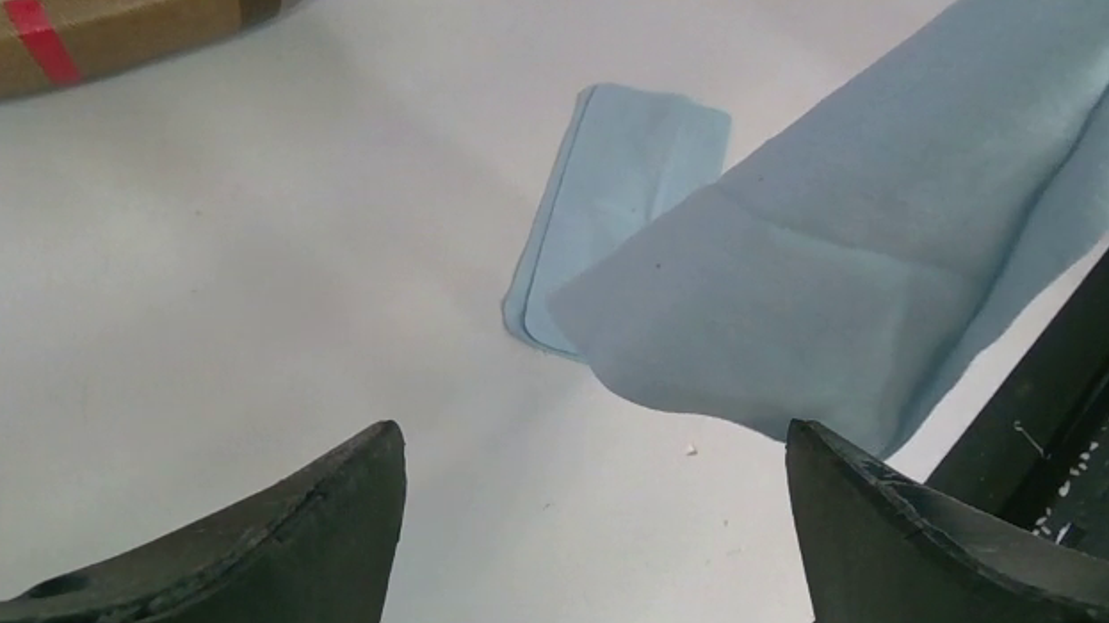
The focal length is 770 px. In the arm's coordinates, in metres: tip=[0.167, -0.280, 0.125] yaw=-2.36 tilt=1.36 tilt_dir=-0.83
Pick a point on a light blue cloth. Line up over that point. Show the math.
Light blue cloth: pixel (807, 301)
Spot straight below the gripper: (531, 565)
Error right in the picture ≈ 0.033 m
Error up in the picture ≈ 0.018 m
Picture right, in the arm's axes = (cos(yaw), sin(yaw)) = (cos(-2.36), sin(-2.36)) = (-0.710, -0.704)
Picture up, in the arm's axes = (-sin(yaw), cos(yaw)) = (0.704, -0.710)
Move = error right · picture right + error up · picture up = 0.033 · (-0.710, -0.704) + 0.018 · (0.704, -0.710) = (-0.011, -0.036) m
Target = tip + move = (0.167, -0.280) + (-0.011, -0.036) = (0.156, -0.316) m
Distance to move = √((-0.011)² + (-0.036)²) = 0.038 m
Already lined up (within 0.02 m)? 0.038 ≥ 0.02, so no
